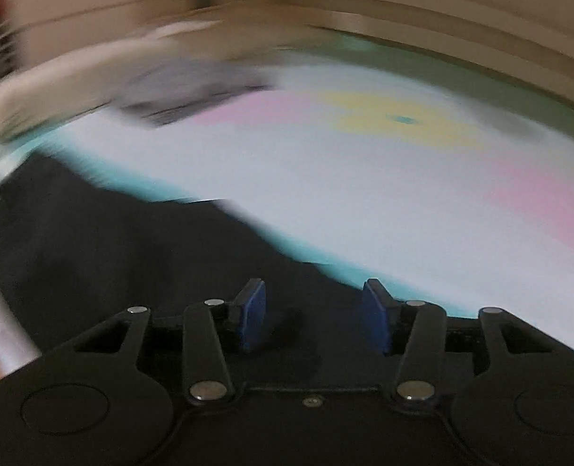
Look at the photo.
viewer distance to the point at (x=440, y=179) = 47.1 cm
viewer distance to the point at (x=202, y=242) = 32.8 cm
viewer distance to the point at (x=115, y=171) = 44.5 cm
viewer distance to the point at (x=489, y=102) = 80.2 cm
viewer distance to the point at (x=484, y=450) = 4.0 cm
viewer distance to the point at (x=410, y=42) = 105.0 cm
